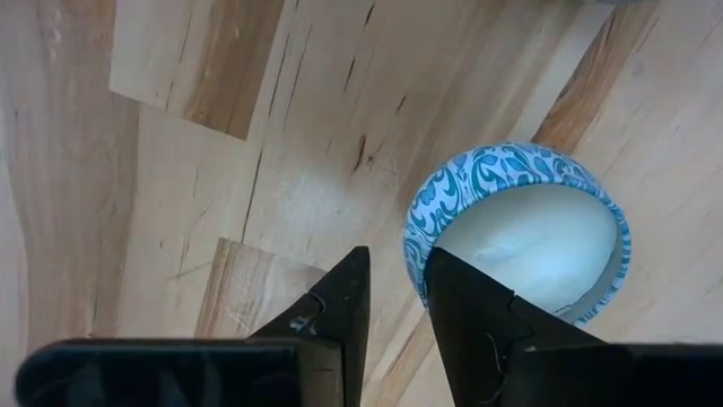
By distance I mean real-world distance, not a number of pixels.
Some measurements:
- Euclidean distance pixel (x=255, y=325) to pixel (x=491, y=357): 12 cm
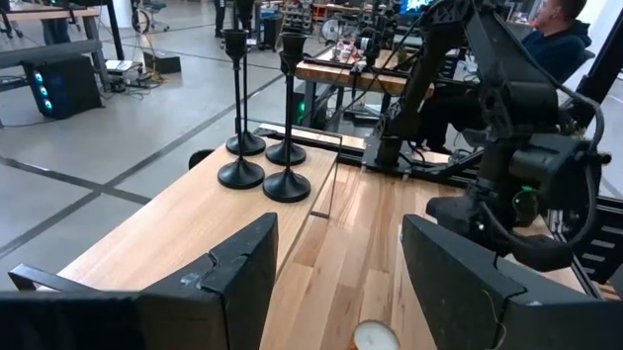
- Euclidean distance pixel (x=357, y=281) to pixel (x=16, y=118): 368 cm
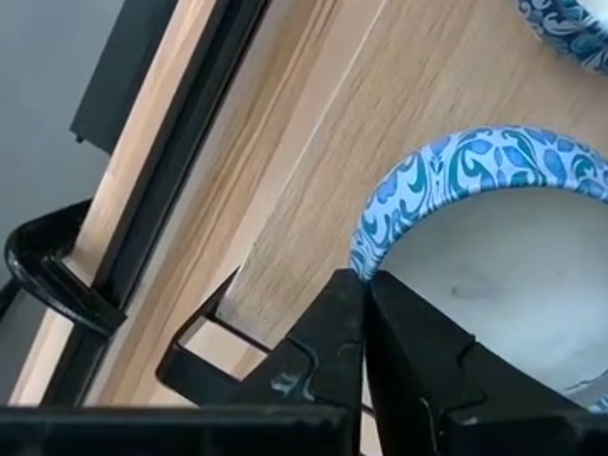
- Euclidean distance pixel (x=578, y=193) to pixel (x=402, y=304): 3 cm
